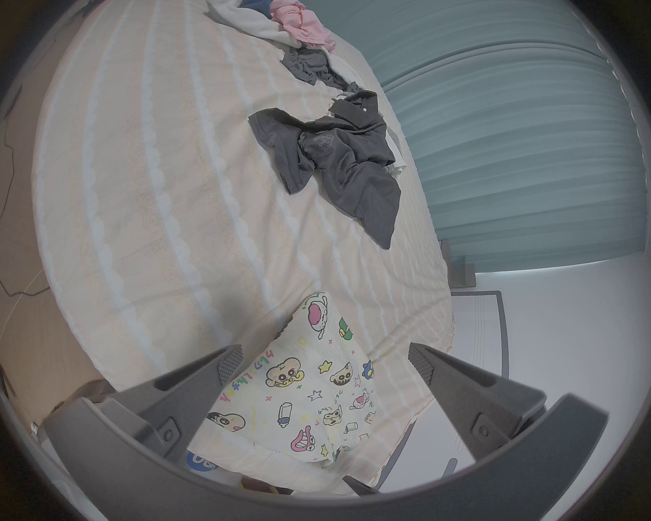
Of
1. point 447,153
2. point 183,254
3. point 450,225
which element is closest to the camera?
point 183,254

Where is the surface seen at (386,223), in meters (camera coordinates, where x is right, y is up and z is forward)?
(0.159, 0.097, 0.435)

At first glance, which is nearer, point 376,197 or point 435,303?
point 376,197

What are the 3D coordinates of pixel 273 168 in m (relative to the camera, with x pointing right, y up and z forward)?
(-0.078, 0.140, 0.245)

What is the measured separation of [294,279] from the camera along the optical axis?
0.255m

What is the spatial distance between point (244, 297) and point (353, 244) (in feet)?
0.791

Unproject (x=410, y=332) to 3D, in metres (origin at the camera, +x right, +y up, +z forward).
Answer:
(0.294, -0.247, 0.542)

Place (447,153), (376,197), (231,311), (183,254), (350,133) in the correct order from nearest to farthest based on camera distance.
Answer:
(183,254) < (231,311) < (350,133) < (376,197) < (447,153)

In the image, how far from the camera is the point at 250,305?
0.206 m

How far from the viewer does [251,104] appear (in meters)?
0.215

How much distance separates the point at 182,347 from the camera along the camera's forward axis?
14.1 cm

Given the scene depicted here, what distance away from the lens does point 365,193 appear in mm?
357

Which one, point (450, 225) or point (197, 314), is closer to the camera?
point (197, 314)

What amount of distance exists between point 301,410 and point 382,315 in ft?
1.005

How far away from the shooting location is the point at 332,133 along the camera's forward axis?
25.1cm

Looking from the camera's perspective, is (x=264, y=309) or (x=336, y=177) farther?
(x=336, y=177)

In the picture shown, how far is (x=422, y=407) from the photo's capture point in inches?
20.90

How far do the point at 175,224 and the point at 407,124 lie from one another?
5.114 ft

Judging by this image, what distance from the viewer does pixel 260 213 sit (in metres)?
0.228

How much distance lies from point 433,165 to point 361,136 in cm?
121.5

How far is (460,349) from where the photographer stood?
2.686 ft

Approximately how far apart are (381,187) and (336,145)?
0.167 metres

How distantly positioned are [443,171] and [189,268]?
1570mm
